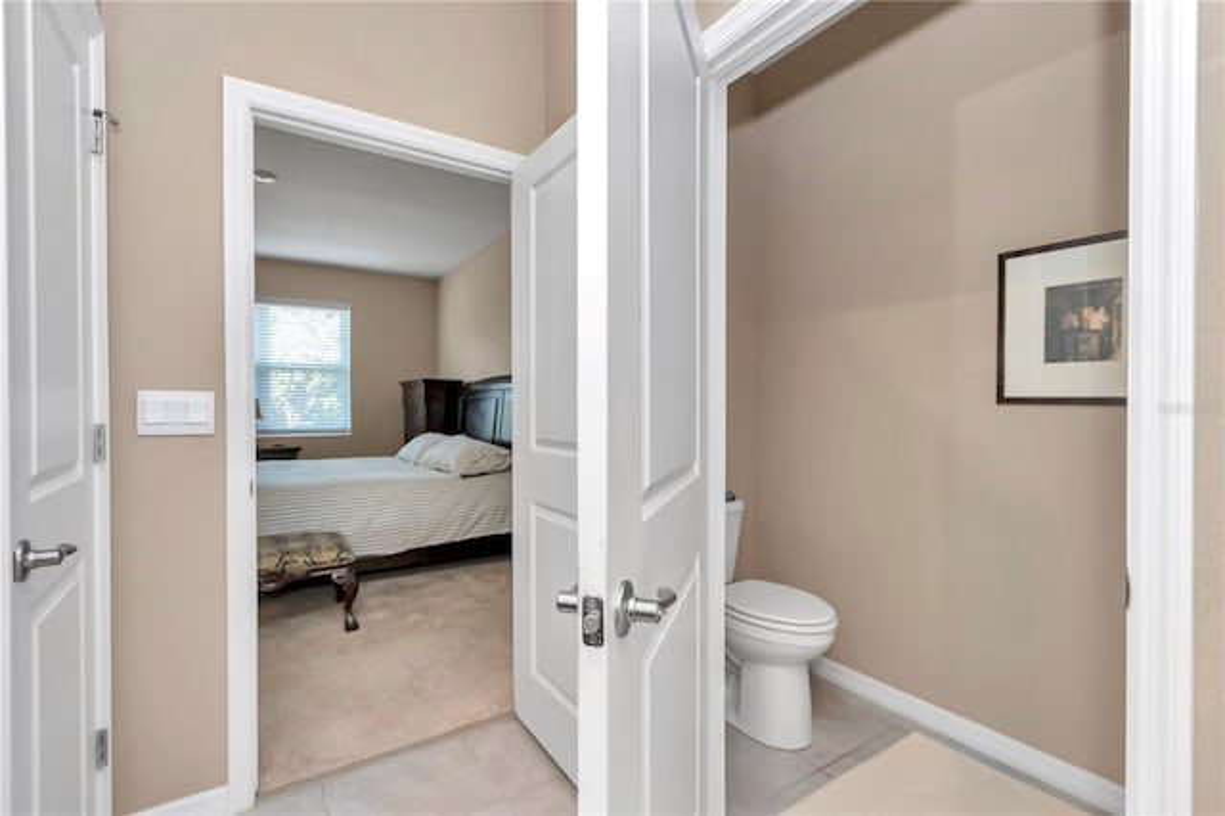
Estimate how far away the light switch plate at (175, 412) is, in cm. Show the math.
Edges: (135, 412), (215, 412)
True size ≈ 21.0 cm
Apparent size = 215 − 135 = 80 px
Focal length ≈ 570 px
Distance = focal length × true size / apparent size = 570 × 21.0 / 80 = 149.6 cm
